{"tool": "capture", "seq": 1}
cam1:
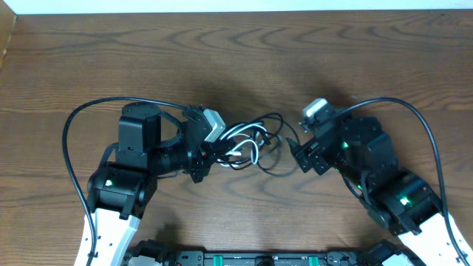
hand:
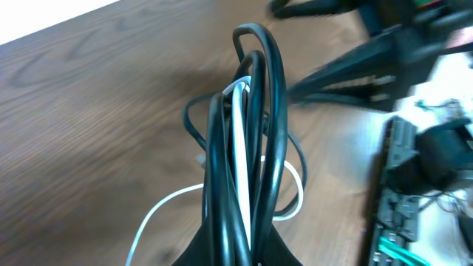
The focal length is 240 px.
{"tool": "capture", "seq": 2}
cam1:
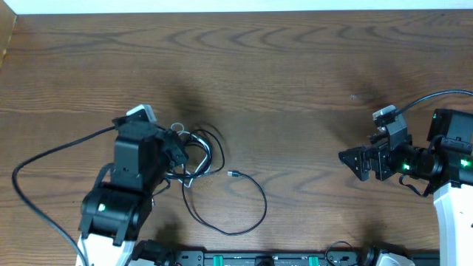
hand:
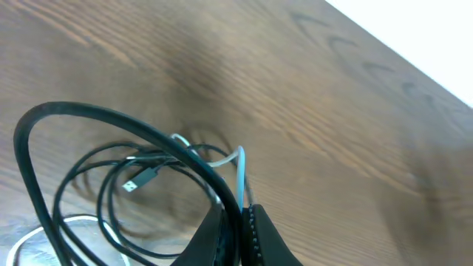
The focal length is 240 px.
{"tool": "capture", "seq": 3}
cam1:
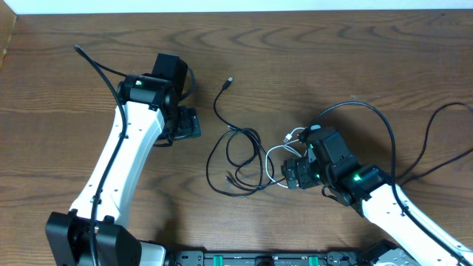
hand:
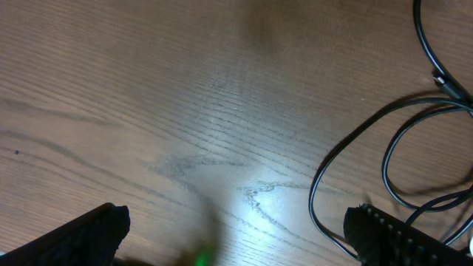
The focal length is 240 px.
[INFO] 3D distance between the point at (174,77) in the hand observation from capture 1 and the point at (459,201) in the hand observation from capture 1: 63.3 cm
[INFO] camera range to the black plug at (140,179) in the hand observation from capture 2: 28.5 cm
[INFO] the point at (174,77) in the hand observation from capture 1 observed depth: 50.0 cm
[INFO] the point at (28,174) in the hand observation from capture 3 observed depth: 30.9 cm
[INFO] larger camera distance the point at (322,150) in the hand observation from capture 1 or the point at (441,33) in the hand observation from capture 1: the point at (322,150) in the hand observation from capture 1
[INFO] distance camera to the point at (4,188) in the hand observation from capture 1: 31.5 cm
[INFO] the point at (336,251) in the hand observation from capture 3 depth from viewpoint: 27.8 cm
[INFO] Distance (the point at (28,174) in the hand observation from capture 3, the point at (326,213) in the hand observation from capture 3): 37.4 cm
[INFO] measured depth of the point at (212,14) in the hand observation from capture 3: 21.7 cm
